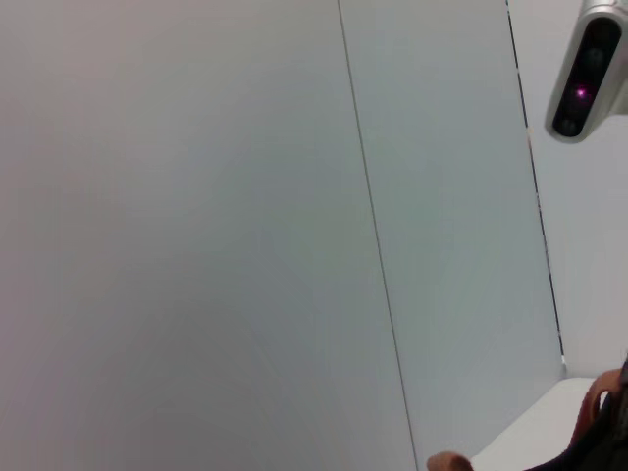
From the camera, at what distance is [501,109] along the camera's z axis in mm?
783

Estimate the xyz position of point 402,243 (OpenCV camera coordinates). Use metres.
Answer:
(0.097, 0.006, 0.606)

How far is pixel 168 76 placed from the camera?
0.41m

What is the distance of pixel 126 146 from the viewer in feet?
1.27

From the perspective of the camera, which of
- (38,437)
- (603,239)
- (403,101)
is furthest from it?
(603,239)

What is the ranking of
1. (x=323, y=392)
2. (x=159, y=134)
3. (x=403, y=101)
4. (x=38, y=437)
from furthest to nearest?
(x=403, y=101) → (x=323, y=392) → (x=159, y=134) → (x=38, y=437)

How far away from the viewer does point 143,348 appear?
387 millimetres

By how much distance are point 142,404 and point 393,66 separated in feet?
1.35

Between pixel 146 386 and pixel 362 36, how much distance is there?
1.242 feet

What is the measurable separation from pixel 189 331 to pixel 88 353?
2.84 inches

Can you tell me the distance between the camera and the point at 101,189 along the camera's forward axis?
372 mm

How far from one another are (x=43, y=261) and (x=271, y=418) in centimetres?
21.2

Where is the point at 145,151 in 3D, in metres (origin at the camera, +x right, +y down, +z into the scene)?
(-0.107, -0.057, 0.396)

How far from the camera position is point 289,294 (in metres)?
0.48

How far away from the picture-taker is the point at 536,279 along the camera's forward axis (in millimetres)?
834

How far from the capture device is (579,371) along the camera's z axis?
34.49 inches

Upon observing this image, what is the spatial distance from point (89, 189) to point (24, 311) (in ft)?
0.27

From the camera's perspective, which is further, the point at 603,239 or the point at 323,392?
the point at 603,239

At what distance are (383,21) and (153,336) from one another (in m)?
0.39

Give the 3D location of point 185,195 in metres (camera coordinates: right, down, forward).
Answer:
(-0.085, -0.030, 0.417)

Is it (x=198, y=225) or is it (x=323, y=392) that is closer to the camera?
(x=198, y=225)

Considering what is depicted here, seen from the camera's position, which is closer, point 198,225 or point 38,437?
point 38,437

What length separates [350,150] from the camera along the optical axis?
55.3 cm
